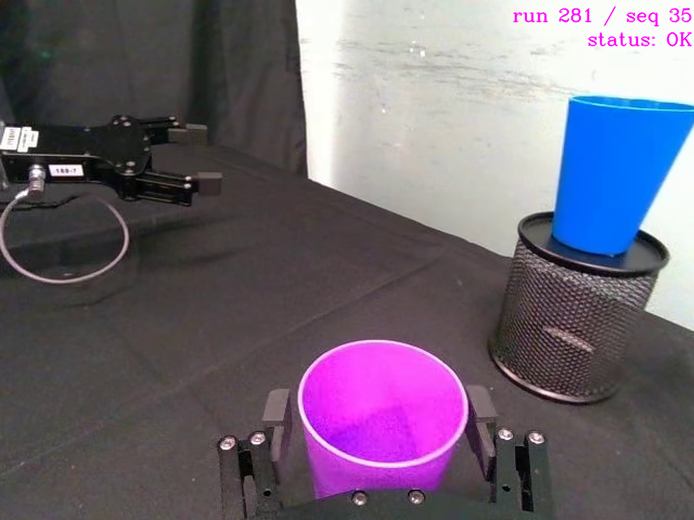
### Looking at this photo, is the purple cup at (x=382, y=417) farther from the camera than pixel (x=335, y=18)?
no

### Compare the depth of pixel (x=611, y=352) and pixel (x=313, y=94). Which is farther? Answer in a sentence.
Of pixel (x=611, y=352) and pixel (x=313, y=94), the camera is farther from pixel (x=313, y=94).

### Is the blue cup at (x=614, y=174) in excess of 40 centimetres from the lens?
no

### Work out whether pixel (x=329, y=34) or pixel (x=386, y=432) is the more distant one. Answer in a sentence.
Given pixel (x=329, y=34) and pixel (x=386, y=432), the farther one from the lens is pixel (x=329, y=34).

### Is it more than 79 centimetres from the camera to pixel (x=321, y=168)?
yes

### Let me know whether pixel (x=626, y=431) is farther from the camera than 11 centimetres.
yes

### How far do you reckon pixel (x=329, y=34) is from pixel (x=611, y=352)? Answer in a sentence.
The 3D distance between pixel (x=329, y=34) and pixel (x=611, y=352) comes to 88.9 centimetres.

